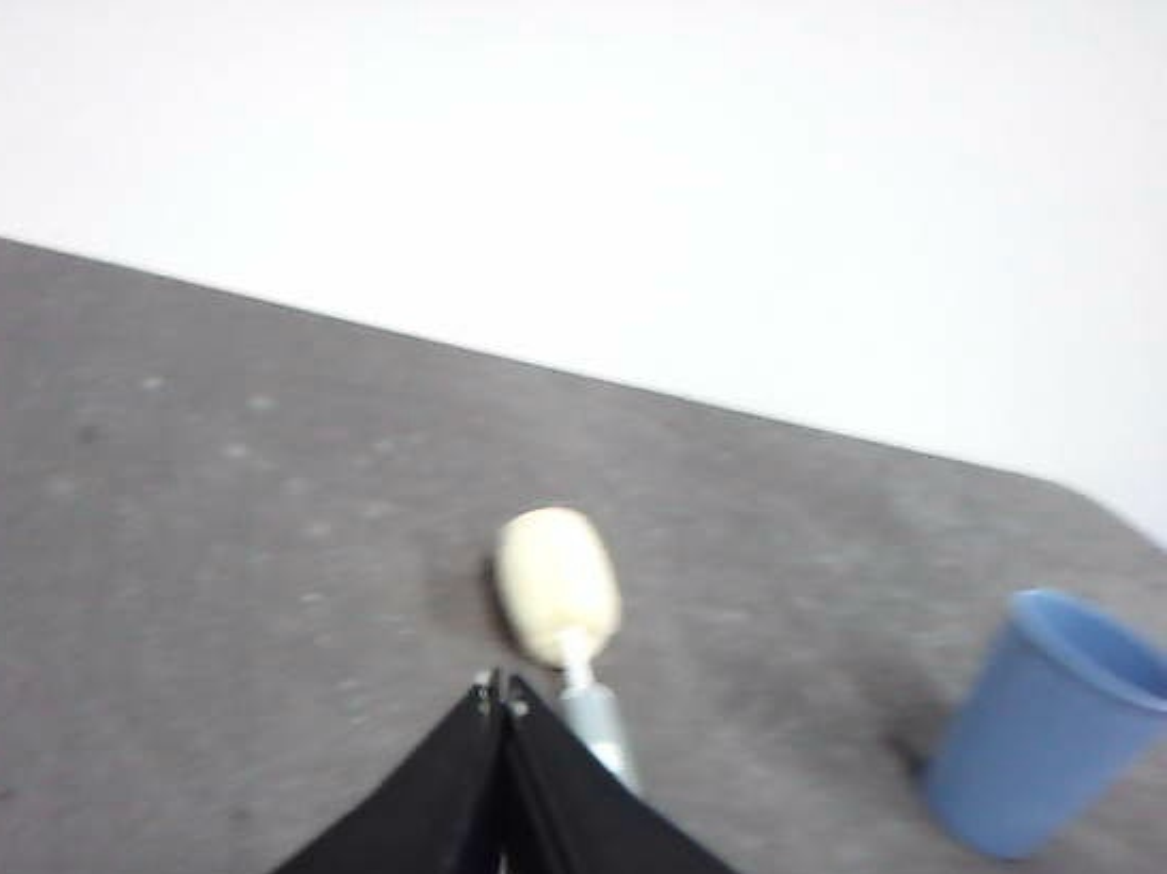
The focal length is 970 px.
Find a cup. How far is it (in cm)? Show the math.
Location: (1048, 721)
Edges: (984, 853), (1115, 618)
Apparent size = sqrt((1115 - 984)^2 + (853 - 618)^2) = 269 px
Real size ≈ 12.6 cm
Depth = focal length * real size / apparent size = 970 * 12.6 / 269 = 45.4 cm
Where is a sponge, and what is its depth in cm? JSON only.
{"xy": [557, 585], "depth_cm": 45.4}
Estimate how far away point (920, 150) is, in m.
0.82
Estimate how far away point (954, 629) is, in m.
0.66
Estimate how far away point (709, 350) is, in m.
0.87
